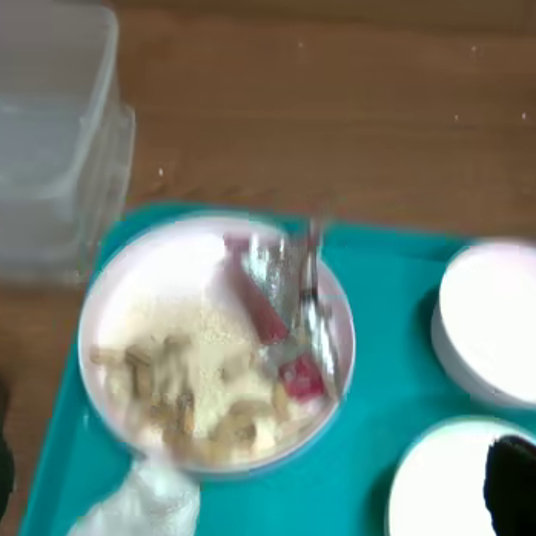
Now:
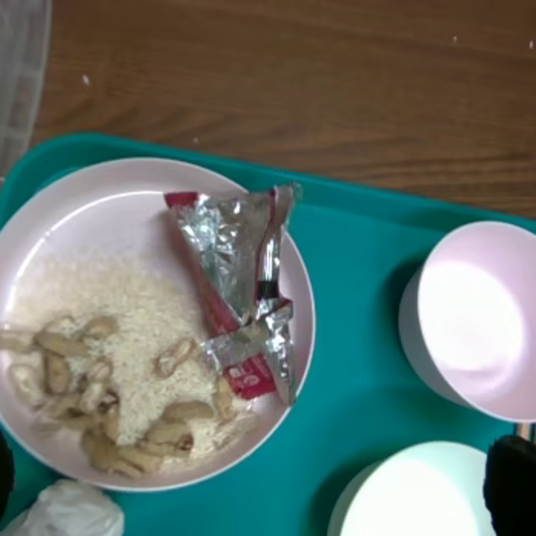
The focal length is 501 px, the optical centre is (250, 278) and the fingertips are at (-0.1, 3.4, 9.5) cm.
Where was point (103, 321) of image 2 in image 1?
[179, 339]
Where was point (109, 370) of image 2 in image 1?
[185, 376]
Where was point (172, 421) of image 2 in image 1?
[238, 414]
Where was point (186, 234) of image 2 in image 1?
[243, 267]
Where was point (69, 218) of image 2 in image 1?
[152, 263]
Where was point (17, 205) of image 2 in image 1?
[111, 254]
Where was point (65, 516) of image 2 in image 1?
[152, 478]
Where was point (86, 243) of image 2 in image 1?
[164, 281]
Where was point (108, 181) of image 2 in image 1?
[180, 233]
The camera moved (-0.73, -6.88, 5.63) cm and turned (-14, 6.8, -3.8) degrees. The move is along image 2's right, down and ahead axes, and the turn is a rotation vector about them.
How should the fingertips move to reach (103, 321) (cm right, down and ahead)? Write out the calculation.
Match in image 1: (179, 339)
Lens distortion: small
Without the rotation = (179, 339) rotated by (14, -6.8, 3.8) degrees = (117, 209)
Disparity in y = 209 − 321 = -112 px
Pixels from centre = 209 − 278 = -69 px
Depth = (focal length × move down − pixels from centre × move ahead) / disparity = (501 × (-6.88) − (-69) × 5.63) / (-112) = (-3446.88 − (-388.47)) / (-112) = -3058.41 / (-112) = 27.3 cm
Right of the camera = (x − centre x) × depth / focal length = (103 − 250) × 27.3 / 501 = -8.0 cm
Down from the camera = (y − centre y) × depth / focal length = (321 − 278) × 27.3 / 501 = 2.3 cm
From the fingertips = (right, down, depth) − fingertips = (-8.0, 2.3, 27.3) − (-0.1, 3.4, 9.5) = (-7.9, -1.1, 17.8) cm
Would the fingertips close on that exact spot? no
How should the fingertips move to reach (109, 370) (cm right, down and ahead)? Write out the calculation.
Match in image 1: (185, 376)
Lens distortion: small
Without the rotation = (185, 376) rotated by (14, -6.8, 3.8) degrees = (122, 247)
Disparity in y = 247 − 370 = -123 px
Pixels from centre = 247 − 278 = -31 px
Depth = (focal length × move down − pixels from centre × move ahead) / disparity = (501 × (-6.88) − (-31) × 5.63) / (-123) = (-3446.88 − (-174.53)) / (-123) = -3272.35 / (-123) = 26.6 cm
Right of the camera = (x − centre x) × depth / focal length = (109 − 250) × 26.6 / 501 = -7.5 cm
Down from the camera = (y − centre y) × depth / focal length = (370 − 278) × 26.6 / 501 = 4.9 cm
From the fingertips = (right, down, depth) − fingertips = (-7.5, 4.9, 26.6) − (-0.1, 3.4, 9.5) = (-7.4, 1.5, 17.1) cm
Would the fingertips close on that exact spot? no
